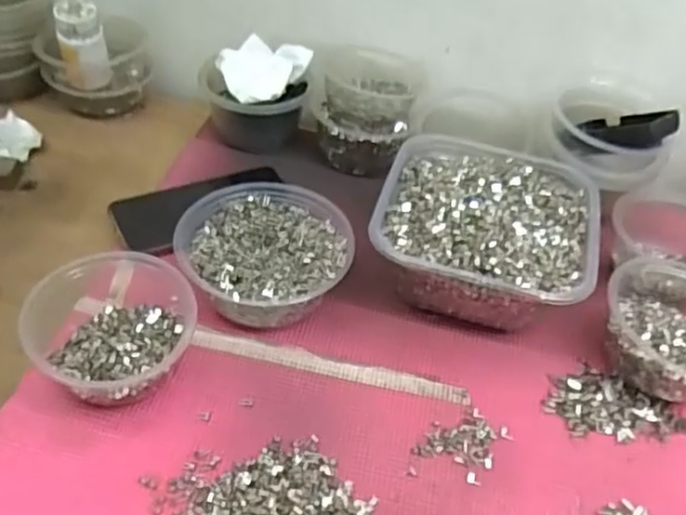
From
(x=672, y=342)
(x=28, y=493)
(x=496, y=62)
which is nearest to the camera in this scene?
(x=28, y=493)

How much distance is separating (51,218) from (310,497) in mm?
364

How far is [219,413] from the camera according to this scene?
1.542 ft

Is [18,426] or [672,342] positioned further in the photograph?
[672,342]

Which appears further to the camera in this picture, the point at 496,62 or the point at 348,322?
the point at 496,62

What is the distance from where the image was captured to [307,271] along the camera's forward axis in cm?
50.3

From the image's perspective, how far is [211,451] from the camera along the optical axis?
1.479 ft

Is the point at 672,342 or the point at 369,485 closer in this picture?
the point at 369,485

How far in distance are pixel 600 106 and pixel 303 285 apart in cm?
34.2

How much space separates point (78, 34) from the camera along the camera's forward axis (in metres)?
0.649

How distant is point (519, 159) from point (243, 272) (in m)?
0.273

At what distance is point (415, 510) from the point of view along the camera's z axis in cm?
43.1

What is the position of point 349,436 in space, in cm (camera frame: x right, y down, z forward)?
(0.4, 12.6, 46.9)

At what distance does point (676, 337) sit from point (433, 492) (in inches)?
8.51

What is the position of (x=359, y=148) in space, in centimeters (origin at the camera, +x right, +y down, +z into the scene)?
(1.6, -10.6, 64.8)

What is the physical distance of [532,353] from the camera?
21.05 inches

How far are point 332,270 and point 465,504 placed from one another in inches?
7.42

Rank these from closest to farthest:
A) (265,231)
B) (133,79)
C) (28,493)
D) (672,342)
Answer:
(28,493)
(672,342)
(265,231)
(133,79)

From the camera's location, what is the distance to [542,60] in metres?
0.654

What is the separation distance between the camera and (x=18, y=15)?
2.269ft

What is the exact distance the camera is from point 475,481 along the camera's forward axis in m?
0.448

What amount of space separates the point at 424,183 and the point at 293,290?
0.506 feet

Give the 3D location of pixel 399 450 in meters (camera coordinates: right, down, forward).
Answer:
(0.039, 0.133, 0.462)
